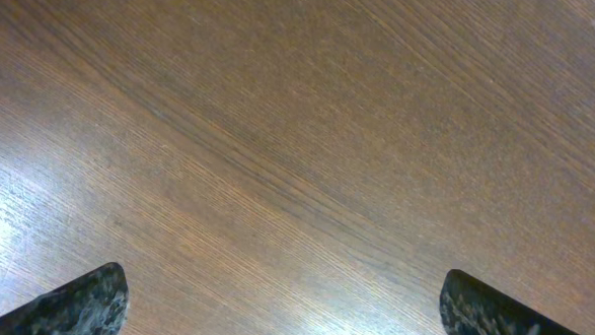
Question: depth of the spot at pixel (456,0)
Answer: 27.4 cm

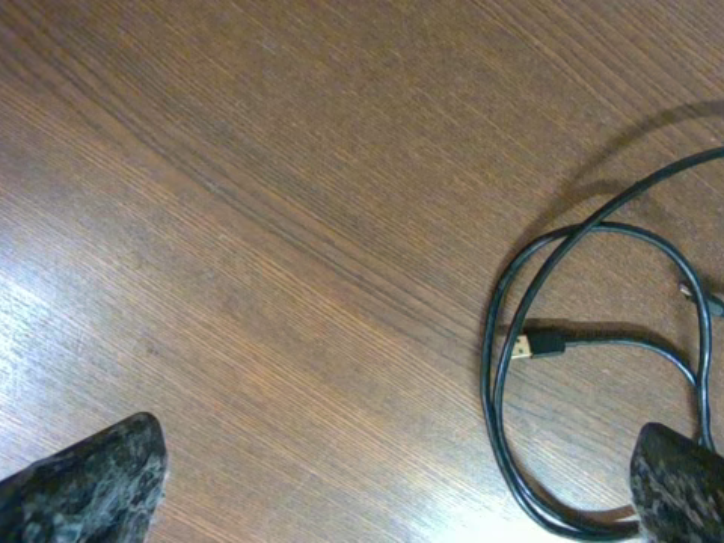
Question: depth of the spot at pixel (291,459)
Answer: 29.8 cm

